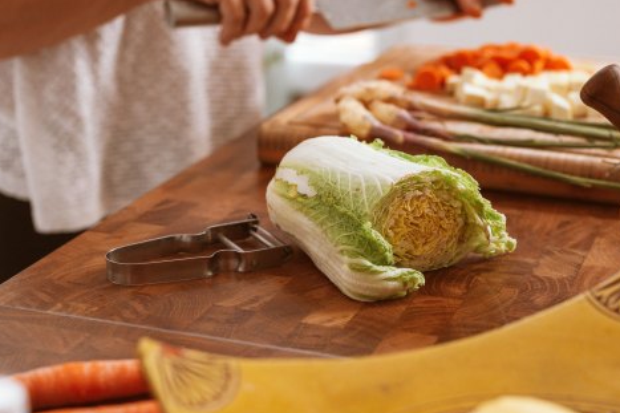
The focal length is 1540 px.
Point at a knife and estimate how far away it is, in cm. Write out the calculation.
Location: (341, 8)
Edge pixels: (166, 13), (498, 3)
Size in pixels = sqrt((498 - 166)**2 + (13 - 3)**2) = 332 px
Physical size ~ 29.9 cm
Depth = focal length * physical size / size in pixels = 1540 * 29.9 / 332 = 138.7 cm
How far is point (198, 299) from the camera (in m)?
0.98
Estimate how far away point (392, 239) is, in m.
1.00
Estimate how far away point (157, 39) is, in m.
1.45
